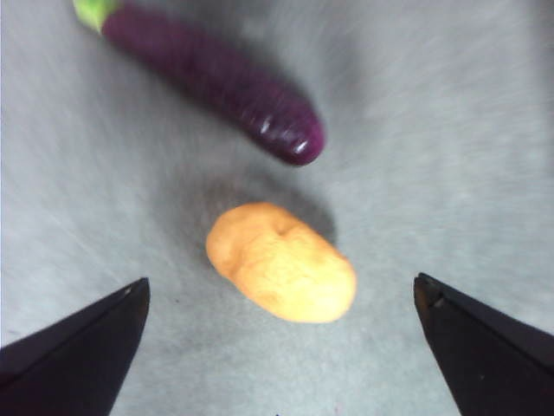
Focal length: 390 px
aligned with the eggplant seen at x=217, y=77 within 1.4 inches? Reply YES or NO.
NO

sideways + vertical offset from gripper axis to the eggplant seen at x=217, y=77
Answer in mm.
Move the gripper 38 millimeters left and 63 millimeters up.

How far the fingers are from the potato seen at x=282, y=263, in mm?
Roughly 81 millimeters.

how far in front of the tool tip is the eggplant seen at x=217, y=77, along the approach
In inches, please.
About 4.8 inches along the axis.

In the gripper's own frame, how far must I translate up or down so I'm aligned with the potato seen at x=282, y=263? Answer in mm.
The up/down move of the end effector in its own frame that lines it up with the potato seen at x=282, y=263 is 31 millimeters down.

